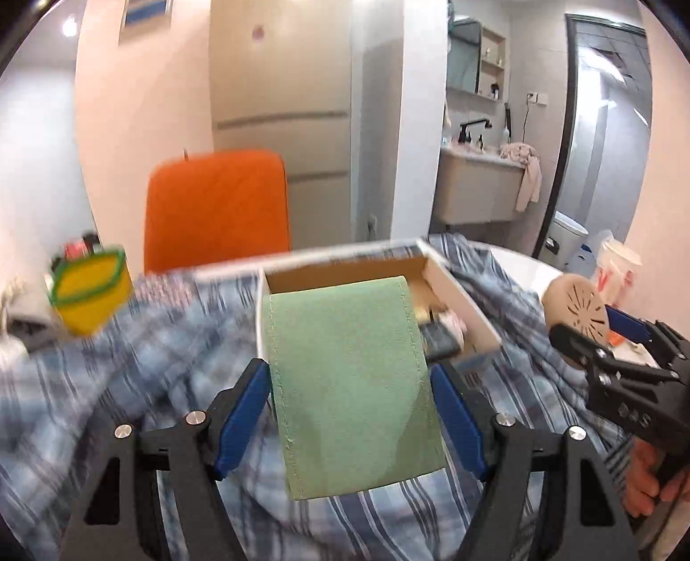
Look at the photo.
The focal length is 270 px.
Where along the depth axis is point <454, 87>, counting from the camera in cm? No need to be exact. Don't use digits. One hundred thirty-eight centimetres.
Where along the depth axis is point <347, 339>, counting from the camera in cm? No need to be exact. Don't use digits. Twelve centimetres.
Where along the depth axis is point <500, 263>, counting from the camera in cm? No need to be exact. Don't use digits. Forty-eight centimetres.
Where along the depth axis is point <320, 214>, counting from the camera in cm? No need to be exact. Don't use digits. One hundred eleven centimetres.
